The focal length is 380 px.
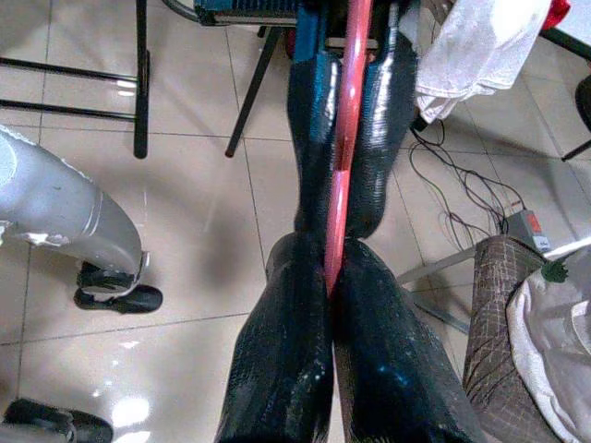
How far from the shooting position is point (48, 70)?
1.055 metres

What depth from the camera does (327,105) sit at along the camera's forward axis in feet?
0.293

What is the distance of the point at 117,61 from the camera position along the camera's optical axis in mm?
1161

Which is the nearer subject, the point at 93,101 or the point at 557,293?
the point at 557,293

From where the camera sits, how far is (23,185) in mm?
320

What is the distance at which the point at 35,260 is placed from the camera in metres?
0.801

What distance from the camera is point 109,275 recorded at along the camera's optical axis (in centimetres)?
53.5

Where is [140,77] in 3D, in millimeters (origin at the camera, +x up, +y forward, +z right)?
(397, 1061, -432)

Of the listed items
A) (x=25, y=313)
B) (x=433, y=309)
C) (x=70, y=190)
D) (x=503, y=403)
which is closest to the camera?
(x=70, y=190)

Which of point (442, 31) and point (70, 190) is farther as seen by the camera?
point (442, 31)

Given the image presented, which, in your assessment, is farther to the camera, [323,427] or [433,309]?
[433,309]

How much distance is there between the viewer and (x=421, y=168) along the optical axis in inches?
51.75

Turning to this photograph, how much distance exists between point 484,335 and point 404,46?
70.1 cm

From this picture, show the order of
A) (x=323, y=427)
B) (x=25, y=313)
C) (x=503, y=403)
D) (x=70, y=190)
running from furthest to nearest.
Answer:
(x=25, y=313)
(x=503, y=403)
(x=70, y=190)
(x=323, y=427)

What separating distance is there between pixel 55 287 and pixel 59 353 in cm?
13.6

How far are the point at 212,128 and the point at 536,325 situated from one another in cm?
93.9

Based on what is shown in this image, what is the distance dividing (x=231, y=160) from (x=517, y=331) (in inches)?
31.88

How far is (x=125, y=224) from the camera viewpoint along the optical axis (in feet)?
1.644

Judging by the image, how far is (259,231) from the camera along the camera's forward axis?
100.1cm

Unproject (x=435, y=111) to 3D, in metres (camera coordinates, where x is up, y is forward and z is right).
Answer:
(0.218, 0.763, 0.291)

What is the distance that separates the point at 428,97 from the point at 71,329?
84.7 centimetres

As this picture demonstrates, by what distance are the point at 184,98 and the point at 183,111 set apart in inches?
2.08

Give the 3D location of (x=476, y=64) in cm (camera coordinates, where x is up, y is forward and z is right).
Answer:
(28.1, 68.0, 33.6)
